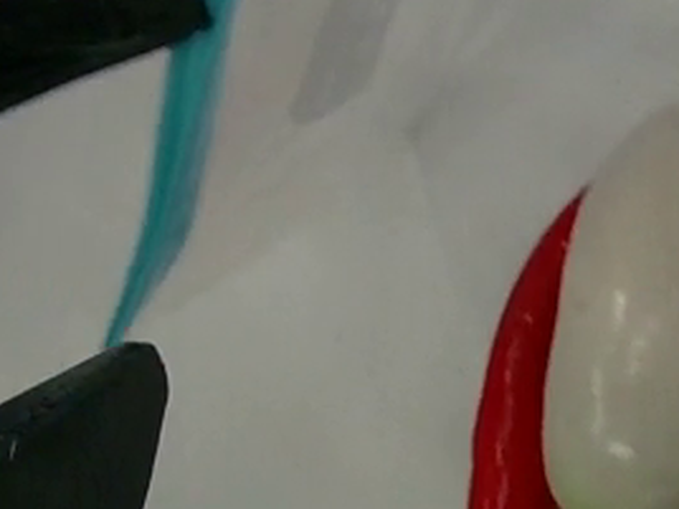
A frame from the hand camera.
Pixel (x=165, y=330) sits deeper in the scene than pixel (x=505, y=107), by 5.3 inches.
The z-distance from the camera to pixel (x=201, y=295) is 18.6 inches.
Of pixel (x=44, y=173) and pixel (x=295, y=444), the camera is farther from pixel (x=44, y=173).
The distance from the camera to pixel (x=239, y=6) is 18.8 inches.
Pixel (x=196, y=289) is at a depth of 18.8 inches.
Measured point to point, pixel (x=505, y=107) and pixel (x=196, y=289) are 7.4 inches apart.
